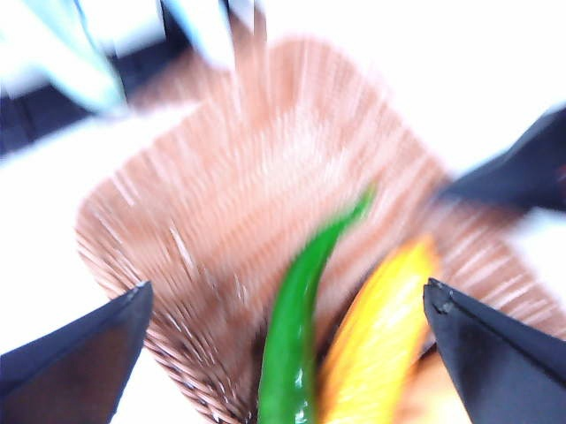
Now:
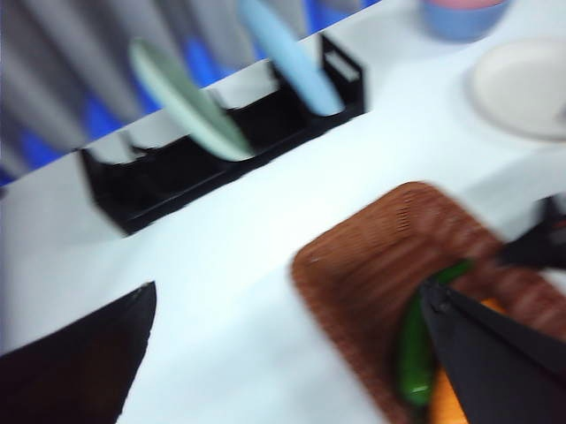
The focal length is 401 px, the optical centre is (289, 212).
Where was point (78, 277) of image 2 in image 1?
out of view
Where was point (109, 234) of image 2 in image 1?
out of view
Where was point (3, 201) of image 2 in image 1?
out of view
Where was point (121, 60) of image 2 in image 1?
out of view
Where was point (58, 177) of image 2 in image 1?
out of view
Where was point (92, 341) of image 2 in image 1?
on the gripper
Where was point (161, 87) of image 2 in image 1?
out of view
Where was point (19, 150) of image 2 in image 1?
out of view
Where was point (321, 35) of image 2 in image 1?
out of view
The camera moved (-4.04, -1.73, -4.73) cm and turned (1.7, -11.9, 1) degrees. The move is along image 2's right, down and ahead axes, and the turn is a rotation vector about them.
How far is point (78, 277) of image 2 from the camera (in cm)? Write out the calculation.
In image 1: out of view, so can't triangulate
Depth by eye: about 54.5 cm
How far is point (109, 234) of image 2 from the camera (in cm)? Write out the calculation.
In image 1: out of view, so can't triangulate
Depth by eye: about 57.8 cm
